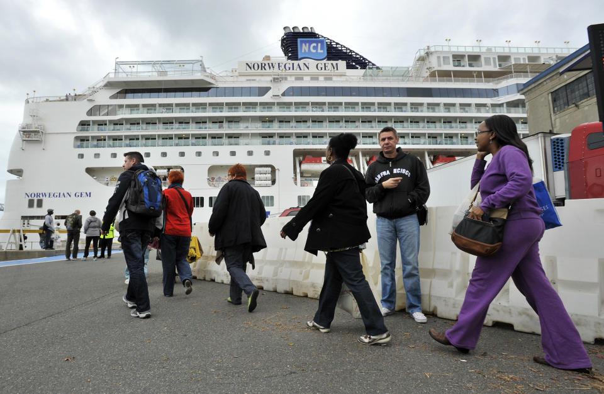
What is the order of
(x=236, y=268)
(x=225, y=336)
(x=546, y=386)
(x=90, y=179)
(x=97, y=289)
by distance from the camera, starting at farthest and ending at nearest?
(x=90, y=179), (x=97, y=289), (x=236, y=268), (x=225, y=336), (x=546, y=386)

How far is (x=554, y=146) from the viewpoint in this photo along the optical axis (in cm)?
641

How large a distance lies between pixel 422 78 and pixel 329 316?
3338 cm

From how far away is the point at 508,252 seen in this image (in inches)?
88.2

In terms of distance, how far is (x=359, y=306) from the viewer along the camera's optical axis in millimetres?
2699

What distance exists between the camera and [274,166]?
2680 centimetres

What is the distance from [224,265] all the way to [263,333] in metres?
3.10

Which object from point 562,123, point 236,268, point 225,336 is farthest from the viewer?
point 562,123

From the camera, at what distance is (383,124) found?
28984 millimetres

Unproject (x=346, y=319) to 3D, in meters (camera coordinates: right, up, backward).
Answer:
(0.45, -1.24, -3.48)

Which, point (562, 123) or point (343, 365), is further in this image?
point (562, 123)

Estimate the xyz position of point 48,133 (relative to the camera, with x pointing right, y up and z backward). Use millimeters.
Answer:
(-19968, 5023, -26922)

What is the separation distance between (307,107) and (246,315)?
1051 inches

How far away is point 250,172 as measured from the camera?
2788cm

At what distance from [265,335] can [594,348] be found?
8.23 ft

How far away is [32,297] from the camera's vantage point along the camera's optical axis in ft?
15.8

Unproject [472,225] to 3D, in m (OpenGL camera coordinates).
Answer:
(1.14, -0.19, -2.29)

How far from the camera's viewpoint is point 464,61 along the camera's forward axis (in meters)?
32.9

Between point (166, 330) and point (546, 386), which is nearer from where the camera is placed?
point (546, 386)

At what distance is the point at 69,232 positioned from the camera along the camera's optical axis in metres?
11.1

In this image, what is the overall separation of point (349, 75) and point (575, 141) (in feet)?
98.5

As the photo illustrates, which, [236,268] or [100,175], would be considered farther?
[100,175]

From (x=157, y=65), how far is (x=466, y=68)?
2821cm
